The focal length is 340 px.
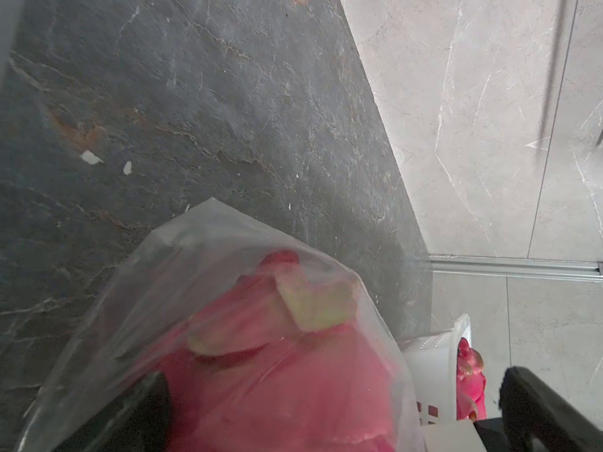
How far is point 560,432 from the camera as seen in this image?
0.231 ft

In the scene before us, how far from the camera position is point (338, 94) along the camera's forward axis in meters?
0.330

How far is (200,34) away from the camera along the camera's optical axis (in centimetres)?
17.5

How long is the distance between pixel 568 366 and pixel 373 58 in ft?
2.548

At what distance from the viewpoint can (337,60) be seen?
323 mm

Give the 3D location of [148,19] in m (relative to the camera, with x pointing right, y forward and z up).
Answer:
(-0.065, 0.150, 0.084)

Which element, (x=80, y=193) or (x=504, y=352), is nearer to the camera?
(x=80, y=193)

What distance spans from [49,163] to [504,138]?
0.547 metres

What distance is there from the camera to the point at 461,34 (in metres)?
0.367

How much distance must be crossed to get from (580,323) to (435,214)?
1.398ft

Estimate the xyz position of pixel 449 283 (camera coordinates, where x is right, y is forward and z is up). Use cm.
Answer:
(40.6, 90.8, -14.4)

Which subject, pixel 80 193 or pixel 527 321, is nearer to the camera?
pixel 80 193

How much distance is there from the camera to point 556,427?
7.2cm

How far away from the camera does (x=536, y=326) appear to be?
79.6cm

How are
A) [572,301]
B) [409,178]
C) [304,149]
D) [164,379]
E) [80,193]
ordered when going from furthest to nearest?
[572,301], [409,178], [304,149], [80,193], [164,379]

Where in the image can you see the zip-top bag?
(185, 246)

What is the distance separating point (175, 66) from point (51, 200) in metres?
0.077

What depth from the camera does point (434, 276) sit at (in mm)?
931
